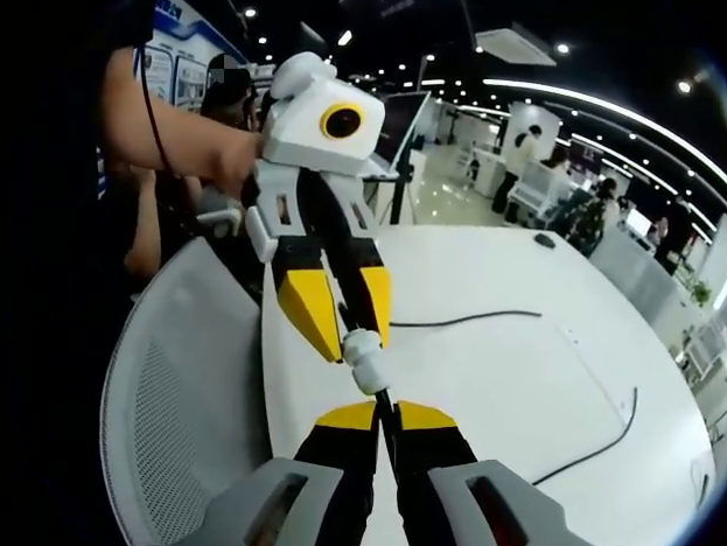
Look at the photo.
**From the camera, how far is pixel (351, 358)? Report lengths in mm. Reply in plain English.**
Seen from the camera, pixel (351, 358) lies at a depth of 115 mm.

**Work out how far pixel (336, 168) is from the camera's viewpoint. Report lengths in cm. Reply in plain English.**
The z-distance from the camera to pixel (336, 168) is 16.0 cm.

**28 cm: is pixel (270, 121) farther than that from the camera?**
no

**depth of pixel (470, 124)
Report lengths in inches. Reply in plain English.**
Measured from the camera, pixel (470, 124) is 177.7 in away.

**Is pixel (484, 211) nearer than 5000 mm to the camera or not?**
yes

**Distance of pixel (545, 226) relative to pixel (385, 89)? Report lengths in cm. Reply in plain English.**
The straight-line distance between pixel (385, 89) and pixel (545, 226) is 454.8 cm.

